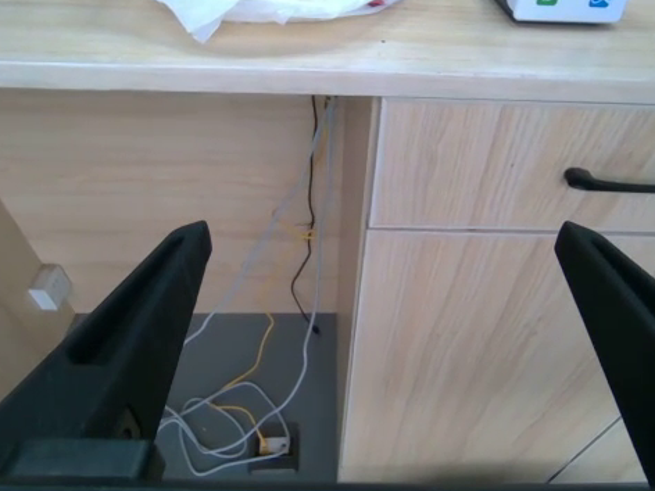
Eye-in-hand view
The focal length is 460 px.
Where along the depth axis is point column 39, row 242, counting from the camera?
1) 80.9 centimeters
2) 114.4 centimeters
2
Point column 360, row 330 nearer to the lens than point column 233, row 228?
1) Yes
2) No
1
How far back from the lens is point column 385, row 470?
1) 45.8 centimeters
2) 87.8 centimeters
2
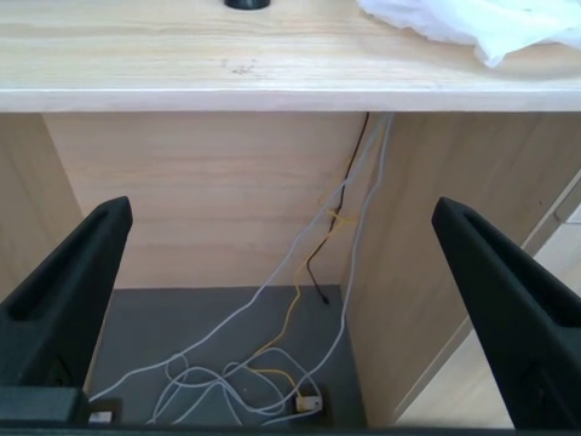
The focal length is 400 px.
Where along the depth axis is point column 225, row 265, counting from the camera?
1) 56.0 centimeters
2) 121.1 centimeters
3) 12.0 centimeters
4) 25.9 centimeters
2
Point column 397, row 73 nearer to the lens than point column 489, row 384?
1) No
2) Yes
2
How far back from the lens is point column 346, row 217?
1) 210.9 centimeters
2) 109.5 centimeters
2
